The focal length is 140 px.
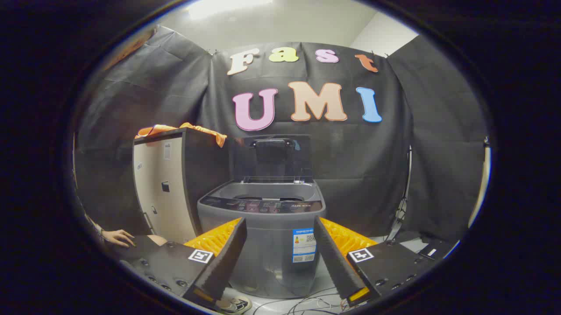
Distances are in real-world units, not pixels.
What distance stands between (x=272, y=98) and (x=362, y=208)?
95.1 centimetres

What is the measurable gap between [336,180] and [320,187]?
102mm

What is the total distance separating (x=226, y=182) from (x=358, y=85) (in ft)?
3.38

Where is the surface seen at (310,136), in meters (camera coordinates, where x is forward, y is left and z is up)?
(0.761, -0.145, 0.169)

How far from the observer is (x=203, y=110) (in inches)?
31.09

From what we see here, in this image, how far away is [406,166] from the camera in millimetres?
712

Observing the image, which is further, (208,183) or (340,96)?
(340,96)

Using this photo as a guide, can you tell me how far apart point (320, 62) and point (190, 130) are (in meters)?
0.96

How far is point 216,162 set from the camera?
51.5 cm

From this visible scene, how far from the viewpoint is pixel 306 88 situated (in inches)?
29.51

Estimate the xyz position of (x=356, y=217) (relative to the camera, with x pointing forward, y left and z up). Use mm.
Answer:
(761, -464, -394)

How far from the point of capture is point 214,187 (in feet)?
1.62

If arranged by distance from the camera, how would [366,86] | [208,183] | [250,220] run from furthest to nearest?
1. [366,86]
2. [208,183]
3. [250,220]

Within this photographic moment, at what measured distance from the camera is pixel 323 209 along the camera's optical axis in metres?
0.34

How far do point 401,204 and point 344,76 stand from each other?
111.5 centimetres

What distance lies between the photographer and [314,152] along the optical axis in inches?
30.26

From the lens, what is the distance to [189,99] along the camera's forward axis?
704mm

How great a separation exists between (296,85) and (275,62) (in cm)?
31.2

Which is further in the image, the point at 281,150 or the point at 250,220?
the point at 281,150

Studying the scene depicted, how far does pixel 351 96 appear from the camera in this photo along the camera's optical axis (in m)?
0.73

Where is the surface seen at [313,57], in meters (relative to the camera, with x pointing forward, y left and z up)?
(0.745, -0.218, 0.875)

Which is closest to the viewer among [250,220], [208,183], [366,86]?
[250,220]

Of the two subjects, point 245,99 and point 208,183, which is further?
point 245,99
